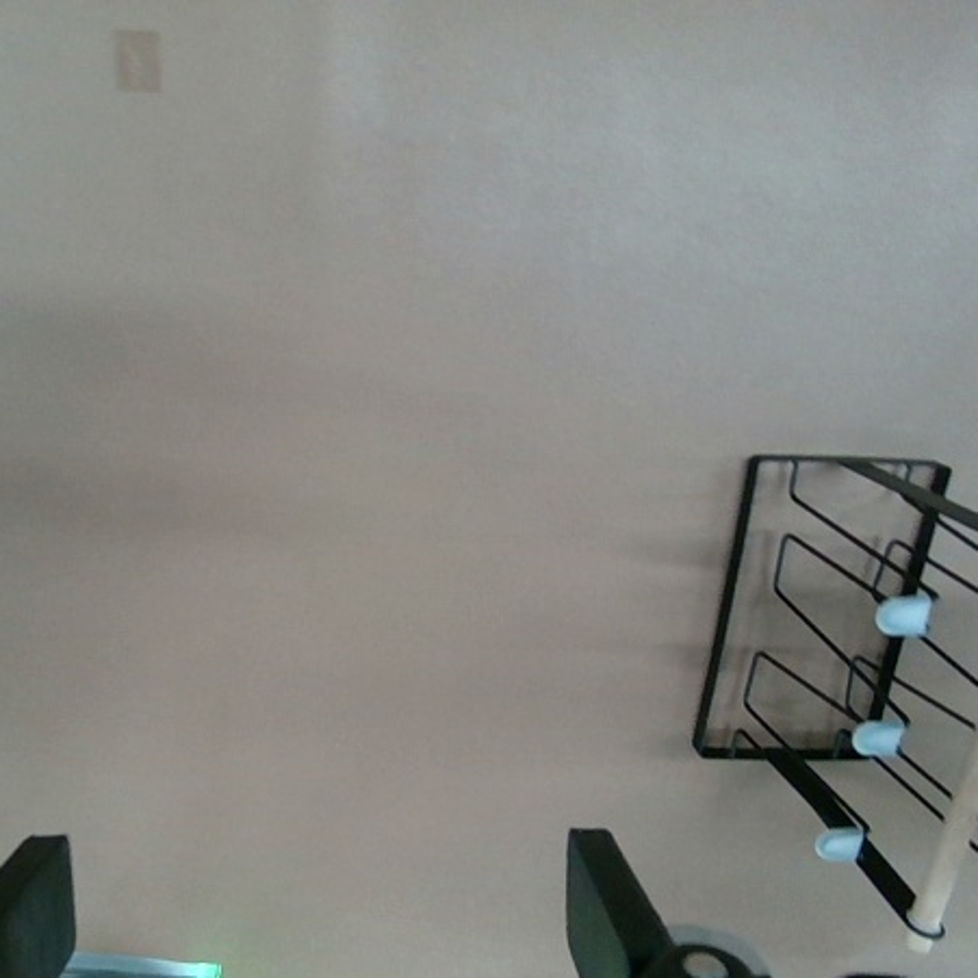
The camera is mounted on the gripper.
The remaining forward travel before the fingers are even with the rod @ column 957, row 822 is 10.4 in.
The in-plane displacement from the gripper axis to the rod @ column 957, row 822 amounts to 12.3 in right and 4.5 in down.
